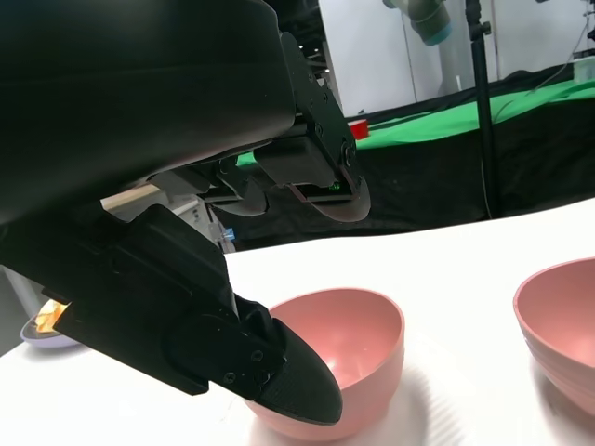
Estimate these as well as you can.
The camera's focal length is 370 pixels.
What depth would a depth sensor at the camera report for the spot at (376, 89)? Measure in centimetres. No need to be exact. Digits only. 191
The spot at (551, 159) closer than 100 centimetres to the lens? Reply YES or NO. YES.
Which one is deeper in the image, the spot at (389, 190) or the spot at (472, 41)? spot at (389, 190)
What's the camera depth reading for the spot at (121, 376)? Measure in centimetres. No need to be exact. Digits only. 31
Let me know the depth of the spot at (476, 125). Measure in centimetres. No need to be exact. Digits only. 77
